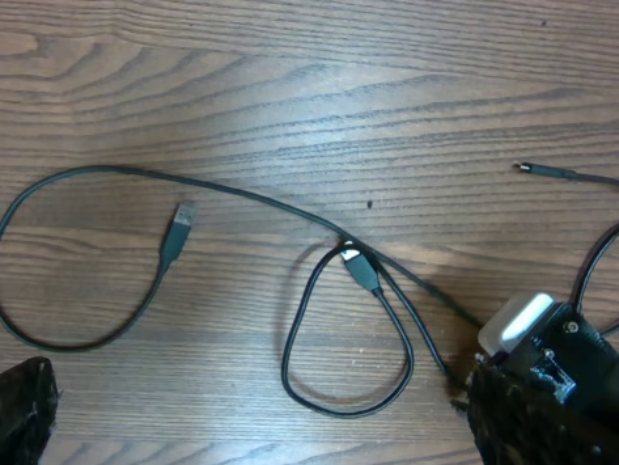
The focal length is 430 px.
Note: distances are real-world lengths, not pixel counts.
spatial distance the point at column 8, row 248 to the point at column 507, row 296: 0.366 m
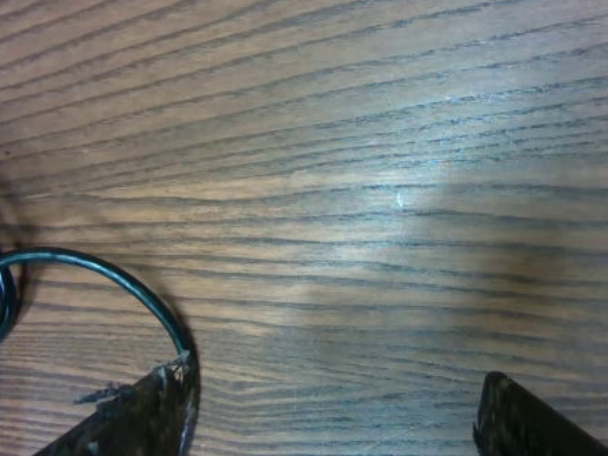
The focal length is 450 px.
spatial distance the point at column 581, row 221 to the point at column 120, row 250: 0.160 m
